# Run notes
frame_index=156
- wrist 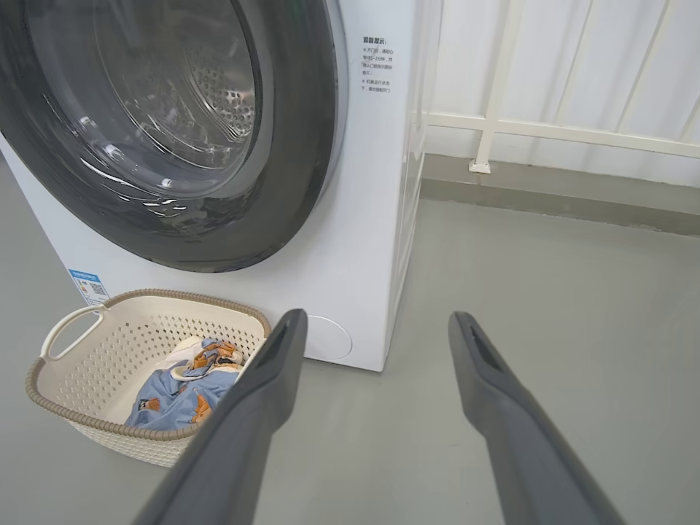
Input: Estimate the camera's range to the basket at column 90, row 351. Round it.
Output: 0.54m
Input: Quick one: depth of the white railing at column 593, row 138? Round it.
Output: 1.02m
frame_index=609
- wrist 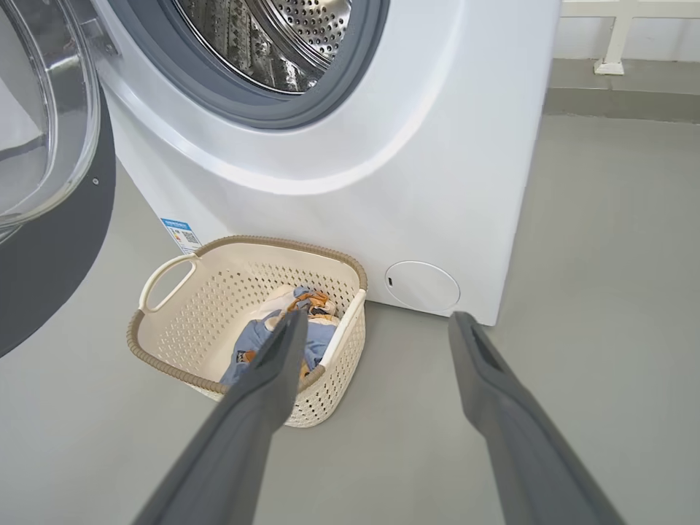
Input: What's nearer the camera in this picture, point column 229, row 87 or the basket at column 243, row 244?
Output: Point column 229, row 87
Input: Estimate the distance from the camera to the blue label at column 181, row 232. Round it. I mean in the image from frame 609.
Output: 0.64m
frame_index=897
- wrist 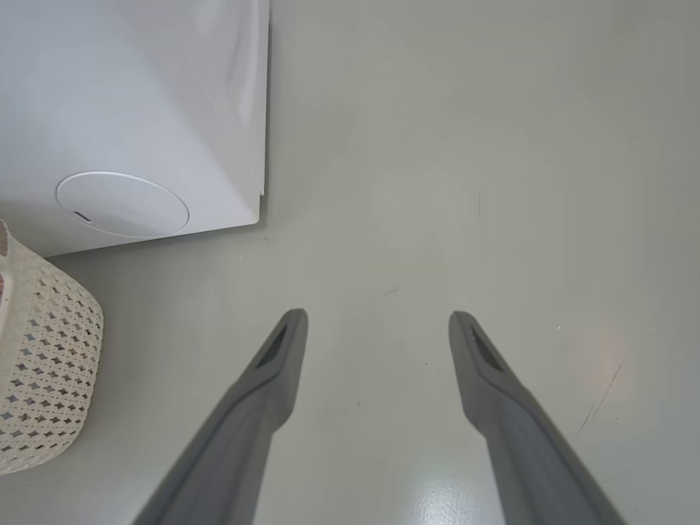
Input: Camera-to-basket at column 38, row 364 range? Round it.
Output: 0.29m
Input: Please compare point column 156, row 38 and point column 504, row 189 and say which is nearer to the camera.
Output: Point column 156, row 38
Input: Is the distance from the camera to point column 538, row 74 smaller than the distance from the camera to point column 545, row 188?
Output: No
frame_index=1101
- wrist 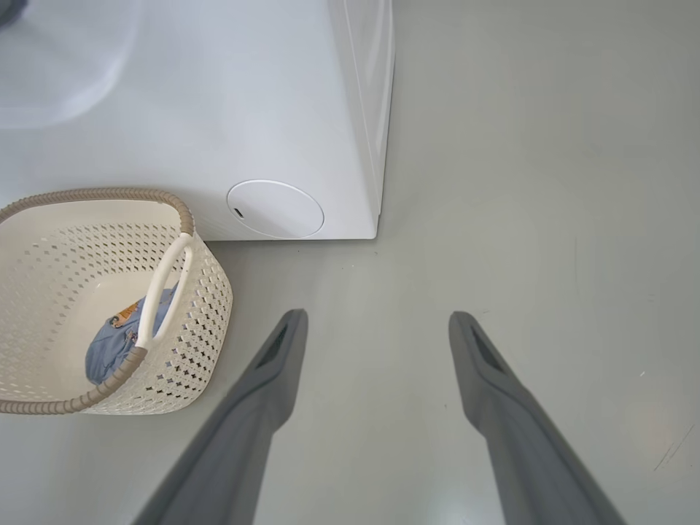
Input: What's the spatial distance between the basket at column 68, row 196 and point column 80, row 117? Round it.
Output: 0.12m
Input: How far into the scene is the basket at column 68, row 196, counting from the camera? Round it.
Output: 0.40m
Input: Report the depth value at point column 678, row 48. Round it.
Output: 0.52m
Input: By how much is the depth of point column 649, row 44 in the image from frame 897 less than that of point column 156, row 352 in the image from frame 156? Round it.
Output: 0.21m
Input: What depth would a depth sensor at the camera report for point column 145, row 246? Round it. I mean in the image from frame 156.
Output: 0.50m
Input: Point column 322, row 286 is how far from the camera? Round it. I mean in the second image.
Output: 0.53m
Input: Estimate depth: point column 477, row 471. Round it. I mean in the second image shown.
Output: 0.39m
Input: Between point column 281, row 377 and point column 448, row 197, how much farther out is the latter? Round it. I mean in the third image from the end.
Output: 0.29m
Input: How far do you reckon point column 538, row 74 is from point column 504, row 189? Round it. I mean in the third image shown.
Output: 0.18m
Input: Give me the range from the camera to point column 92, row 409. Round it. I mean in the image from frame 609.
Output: 0.54m
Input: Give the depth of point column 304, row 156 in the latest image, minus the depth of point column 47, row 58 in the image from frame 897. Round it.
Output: 0.12m
